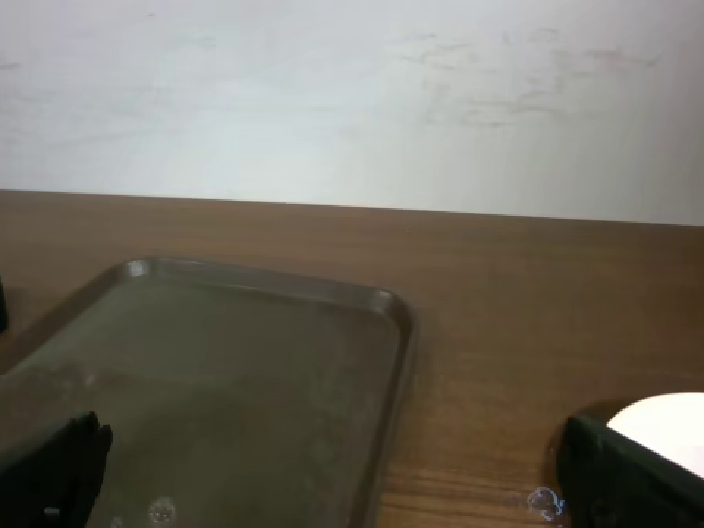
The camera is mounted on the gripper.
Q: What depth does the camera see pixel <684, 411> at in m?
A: 0.293 metres
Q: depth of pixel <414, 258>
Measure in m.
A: 0.515 metres
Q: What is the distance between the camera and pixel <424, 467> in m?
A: 0.287 metres
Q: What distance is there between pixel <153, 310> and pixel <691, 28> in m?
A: 0.612 metres
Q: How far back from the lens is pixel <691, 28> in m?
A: 0.509 metres
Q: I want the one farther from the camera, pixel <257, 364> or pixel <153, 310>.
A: Pixel <153, 310>
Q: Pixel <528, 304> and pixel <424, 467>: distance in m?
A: 0.216 metres
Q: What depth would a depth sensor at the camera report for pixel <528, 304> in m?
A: 0.446 metres
